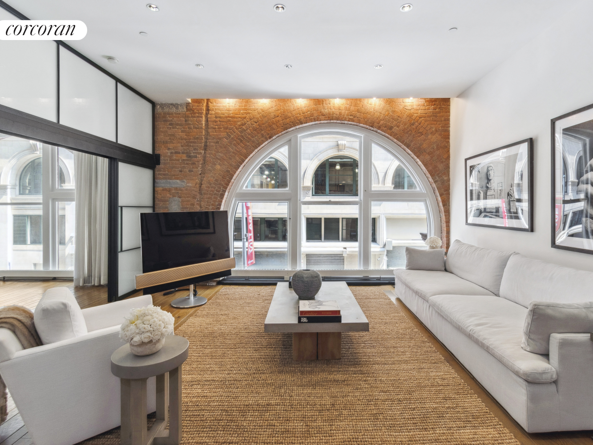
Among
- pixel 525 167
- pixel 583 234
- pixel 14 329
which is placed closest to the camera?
pixel 14 329

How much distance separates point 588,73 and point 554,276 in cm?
165

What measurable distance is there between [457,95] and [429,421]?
14.5 ft

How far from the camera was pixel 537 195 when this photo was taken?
112 inches

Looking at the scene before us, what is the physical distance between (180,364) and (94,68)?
3631 mm

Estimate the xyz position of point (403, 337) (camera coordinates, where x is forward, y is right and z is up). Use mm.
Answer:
(2773, 1032, -1106)

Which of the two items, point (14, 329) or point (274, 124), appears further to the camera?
point (274, 124)

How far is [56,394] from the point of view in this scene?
150 centimetres

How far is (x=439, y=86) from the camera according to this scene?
159 inches

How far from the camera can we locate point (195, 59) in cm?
338

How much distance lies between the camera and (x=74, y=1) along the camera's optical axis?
244 centimetres

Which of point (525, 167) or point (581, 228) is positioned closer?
point (581, 228)

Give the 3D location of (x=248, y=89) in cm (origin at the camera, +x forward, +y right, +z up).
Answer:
(423, -69, 192)

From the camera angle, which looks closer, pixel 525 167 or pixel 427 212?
pixel 525 167

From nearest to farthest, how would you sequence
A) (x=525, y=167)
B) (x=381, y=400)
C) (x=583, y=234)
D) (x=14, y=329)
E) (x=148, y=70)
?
1. (x=14, y=329)
2. (x=381, y=400)
3. (x=583, y=234)
4. (x=525, y=167)
5. (x=148, y=70)

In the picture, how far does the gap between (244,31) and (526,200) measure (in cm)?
331

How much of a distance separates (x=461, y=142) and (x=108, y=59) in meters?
4.75

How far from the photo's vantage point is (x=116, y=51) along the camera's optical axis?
3.24m

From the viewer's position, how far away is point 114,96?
383cm

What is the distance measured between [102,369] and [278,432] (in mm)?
1012

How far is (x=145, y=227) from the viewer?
354 centimetres

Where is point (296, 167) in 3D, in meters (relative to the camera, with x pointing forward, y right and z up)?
(4.95, 0.00, 0.93)

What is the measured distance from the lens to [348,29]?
276 cm
